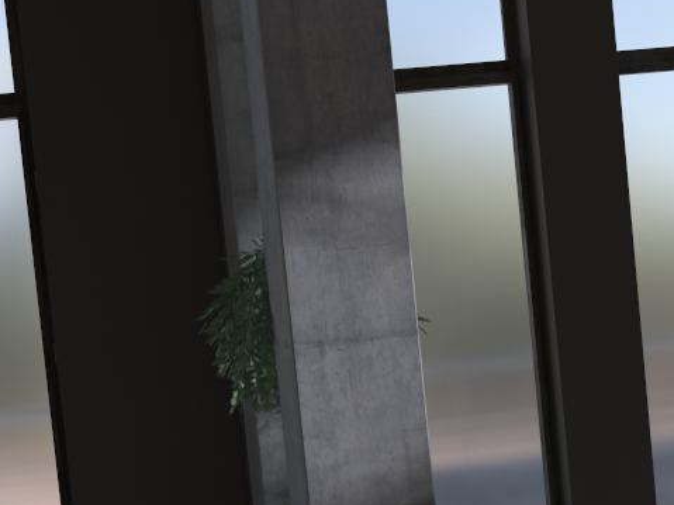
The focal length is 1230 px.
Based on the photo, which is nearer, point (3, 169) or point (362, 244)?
point (362, 244)

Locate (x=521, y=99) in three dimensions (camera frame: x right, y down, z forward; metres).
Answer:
(1.04, -0.86, 7.32)

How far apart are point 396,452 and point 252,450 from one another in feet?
4.61

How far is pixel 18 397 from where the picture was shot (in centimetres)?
640

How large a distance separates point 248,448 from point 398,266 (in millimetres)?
1741

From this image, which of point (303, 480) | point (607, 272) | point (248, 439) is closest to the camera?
point (303, 480)

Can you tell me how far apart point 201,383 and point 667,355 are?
112 inches

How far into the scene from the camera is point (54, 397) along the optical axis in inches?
251

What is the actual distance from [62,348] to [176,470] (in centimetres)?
86

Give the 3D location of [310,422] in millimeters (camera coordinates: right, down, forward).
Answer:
(-101, 652, 4708)

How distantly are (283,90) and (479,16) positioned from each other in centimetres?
283

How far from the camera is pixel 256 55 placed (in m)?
4.89

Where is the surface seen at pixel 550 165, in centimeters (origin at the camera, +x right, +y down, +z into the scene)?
(118, -47, 714)

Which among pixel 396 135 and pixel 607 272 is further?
pixel 607 272

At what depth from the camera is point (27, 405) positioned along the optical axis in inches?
252

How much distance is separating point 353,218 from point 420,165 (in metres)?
2.44

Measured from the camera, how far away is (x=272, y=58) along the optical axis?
15.7 feet

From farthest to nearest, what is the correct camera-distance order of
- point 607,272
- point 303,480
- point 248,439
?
point 607,272 > point 248,439 > point 303,480

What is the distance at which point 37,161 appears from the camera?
6.21 m

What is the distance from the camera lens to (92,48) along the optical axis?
6.31m

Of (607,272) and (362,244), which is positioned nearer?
(362,244)

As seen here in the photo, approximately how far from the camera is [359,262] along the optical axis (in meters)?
4.80

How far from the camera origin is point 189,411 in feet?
20.6
